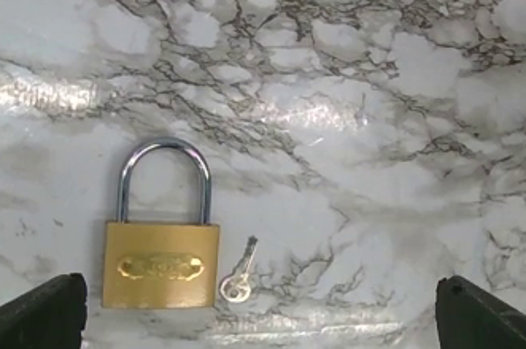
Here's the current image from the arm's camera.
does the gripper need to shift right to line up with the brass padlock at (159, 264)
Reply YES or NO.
NO
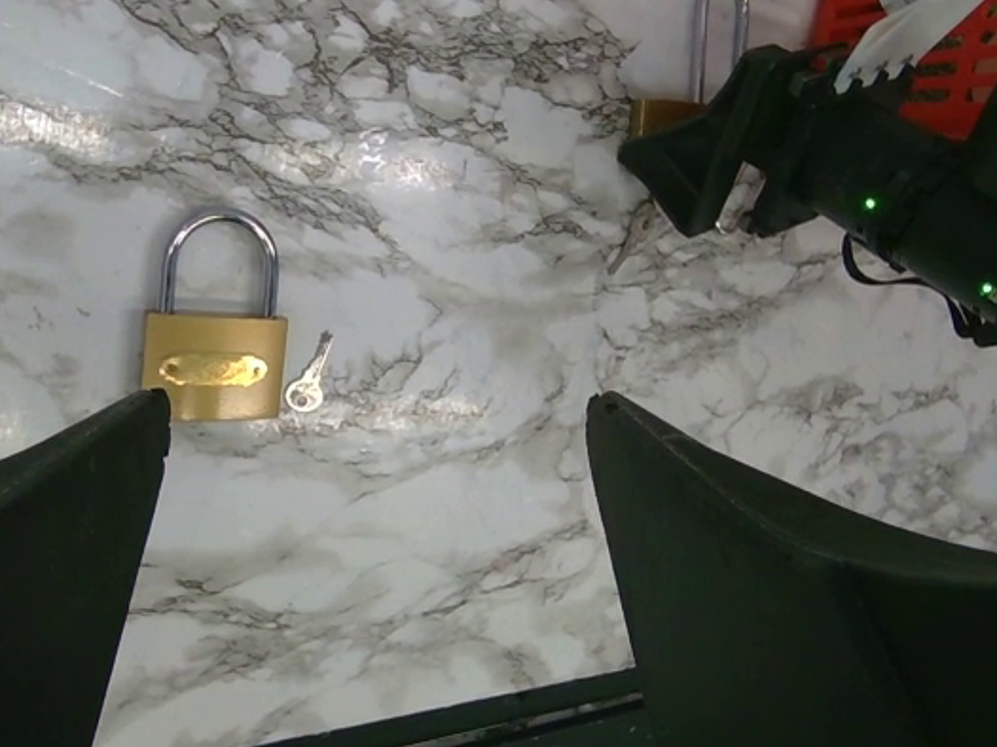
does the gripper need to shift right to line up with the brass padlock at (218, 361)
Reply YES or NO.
NO
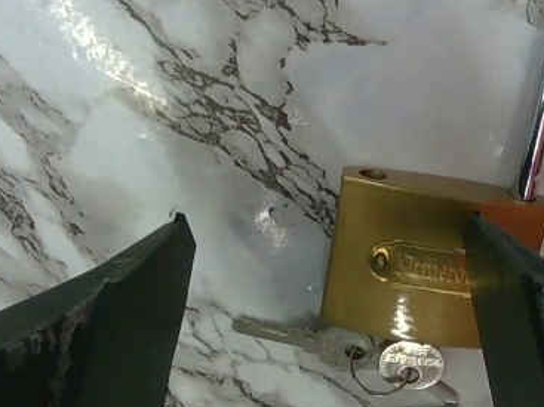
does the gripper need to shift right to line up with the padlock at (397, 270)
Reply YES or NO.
YES
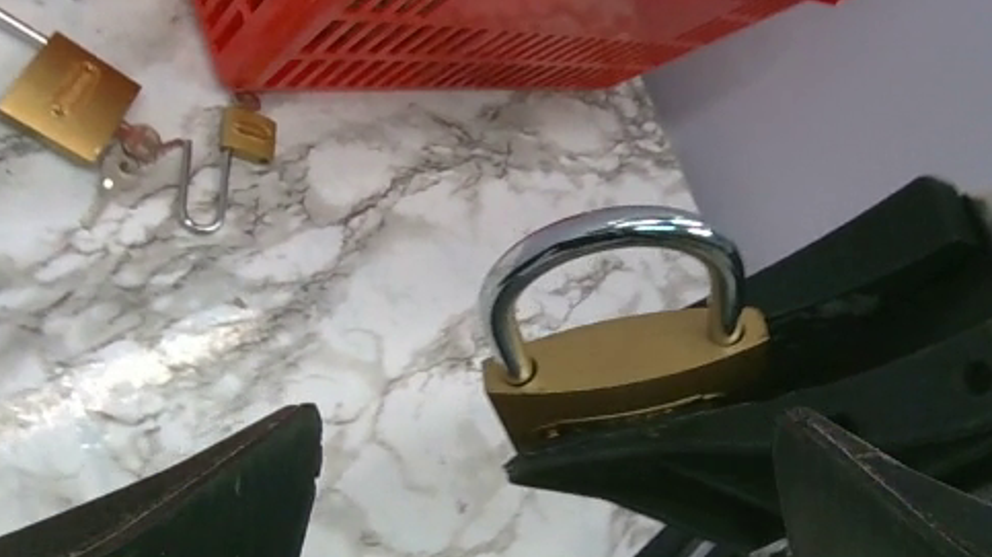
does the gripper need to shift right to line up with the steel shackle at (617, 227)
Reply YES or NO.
YES
